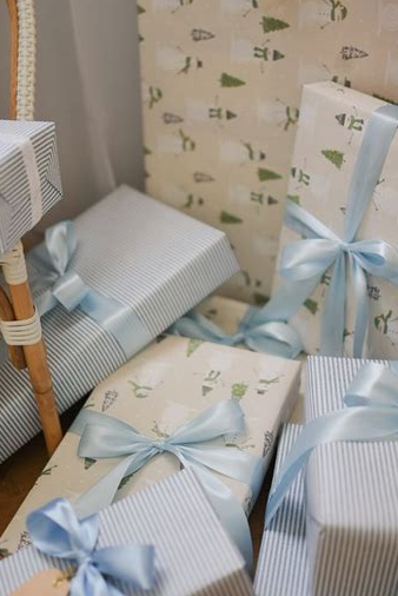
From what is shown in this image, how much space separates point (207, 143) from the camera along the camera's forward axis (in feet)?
4.78

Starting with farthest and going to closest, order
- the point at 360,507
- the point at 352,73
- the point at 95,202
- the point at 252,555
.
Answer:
the point at 95,202, the point at 352,73, the point at 252,555, the point at 360,507

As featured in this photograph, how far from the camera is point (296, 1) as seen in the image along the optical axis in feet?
4.10

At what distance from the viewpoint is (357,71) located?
4.14 feet

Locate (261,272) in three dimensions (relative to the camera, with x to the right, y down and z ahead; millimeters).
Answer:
(127, -51, 1566)

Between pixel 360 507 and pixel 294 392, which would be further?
pixel 294 392

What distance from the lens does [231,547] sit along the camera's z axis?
0.92 m

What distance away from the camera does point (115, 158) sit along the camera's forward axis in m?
1.68

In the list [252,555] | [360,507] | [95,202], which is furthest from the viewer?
[95,202]

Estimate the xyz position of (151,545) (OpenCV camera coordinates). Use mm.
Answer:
(-55, 287, 898)

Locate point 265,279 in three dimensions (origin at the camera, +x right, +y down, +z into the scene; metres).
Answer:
(0.13, -0.04, 1.57)

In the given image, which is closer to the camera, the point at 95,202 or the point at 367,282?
the point at 367,282

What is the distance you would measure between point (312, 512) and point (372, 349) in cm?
45

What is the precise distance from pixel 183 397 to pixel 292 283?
0.98 ft

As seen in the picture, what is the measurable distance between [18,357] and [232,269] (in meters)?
0.44

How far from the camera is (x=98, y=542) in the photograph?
0.95 meters

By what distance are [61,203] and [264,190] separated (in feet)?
1.55

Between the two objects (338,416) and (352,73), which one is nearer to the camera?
(338,416)

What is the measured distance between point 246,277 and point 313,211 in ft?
0.97

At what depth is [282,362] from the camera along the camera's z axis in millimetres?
1289

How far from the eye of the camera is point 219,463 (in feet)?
3.68

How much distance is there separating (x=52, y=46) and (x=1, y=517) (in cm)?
89

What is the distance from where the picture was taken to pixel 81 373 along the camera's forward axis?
1280mm
